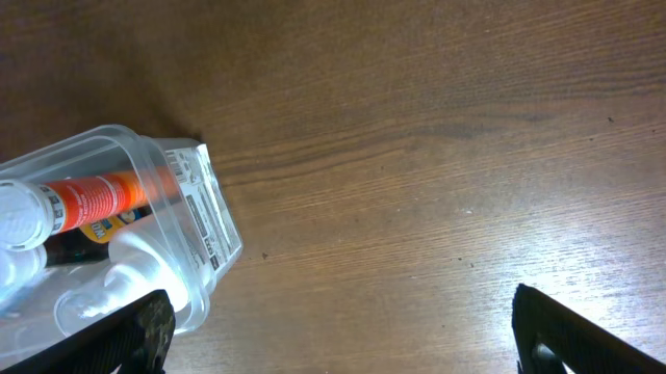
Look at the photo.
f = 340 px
Input: how far ahead of the gripper tips is the container at (179, 245) along its axis
Round it. Tell me briefly.
Output: The container at (179, 245): 10 cm.
Input: How far does the container at (179, 245) sit to either side of the jaws? Round it. Tell me briefly.
Output: 9 cm left, more or less.
